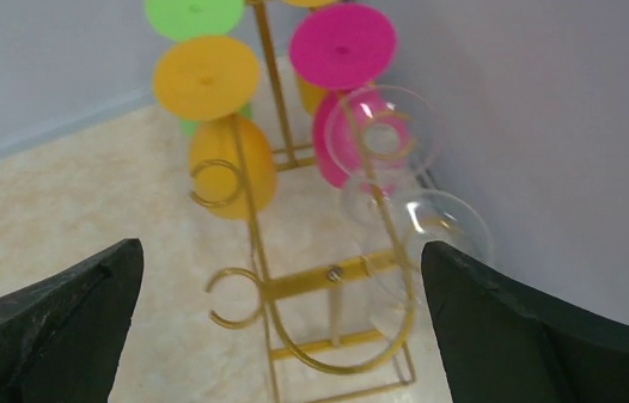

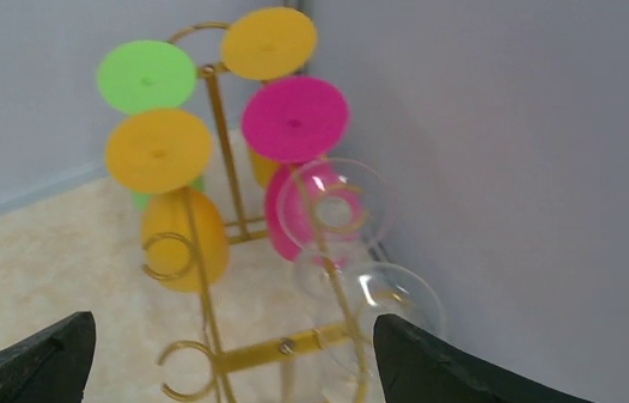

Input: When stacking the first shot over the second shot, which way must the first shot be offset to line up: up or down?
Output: down
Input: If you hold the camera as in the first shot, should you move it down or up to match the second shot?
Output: up
